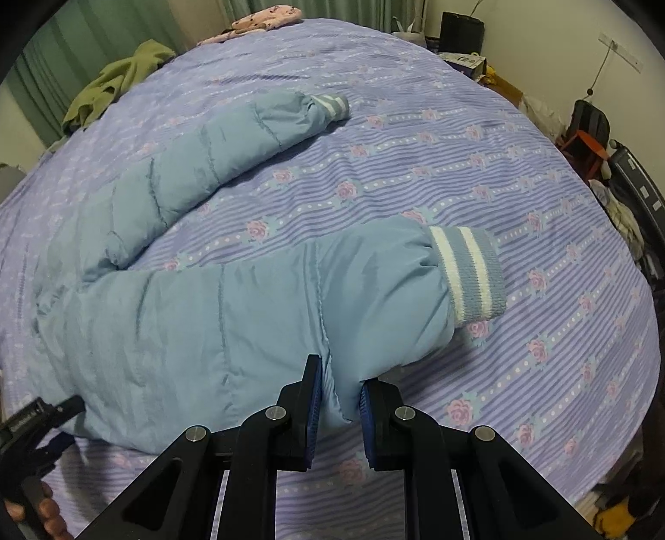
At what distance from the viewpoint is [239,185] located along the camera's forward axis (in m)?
0.251

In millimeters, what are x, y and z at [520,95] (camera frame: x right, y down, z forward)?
(1384, -1357, 1293)

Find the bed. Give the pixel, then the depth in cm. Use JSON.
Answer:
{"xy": [485, 175], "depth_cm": 24.8}

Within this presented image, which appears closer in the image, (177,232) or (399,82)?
(177,232)

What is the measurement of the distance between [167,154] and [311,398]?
0.329 metres

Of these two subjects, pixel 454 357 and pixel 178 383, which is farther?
pixel 454 357

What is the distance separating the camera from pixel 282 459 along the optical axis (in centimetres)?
5.8

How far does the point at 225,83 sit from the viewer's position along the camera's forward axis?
38.3 centimetres

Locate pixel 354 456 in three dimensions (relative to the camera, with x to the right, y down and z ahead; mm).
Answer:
(14, 118, 139)

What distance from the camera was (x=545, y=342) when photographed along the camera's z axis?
6.37 inches

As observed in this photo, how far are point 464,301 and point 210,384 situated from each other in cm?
14.2

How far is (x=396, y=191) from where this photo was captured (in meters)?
0.234

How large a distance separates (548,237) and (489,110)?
0.262m

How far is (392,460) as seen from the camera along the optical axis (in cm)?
5.9

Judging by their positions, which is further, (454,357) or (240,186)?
(240,186)

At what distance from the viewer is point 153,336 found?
146mm

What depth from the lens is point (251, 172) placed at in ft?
0.848

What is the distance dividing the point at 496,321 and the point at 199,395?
0.214m
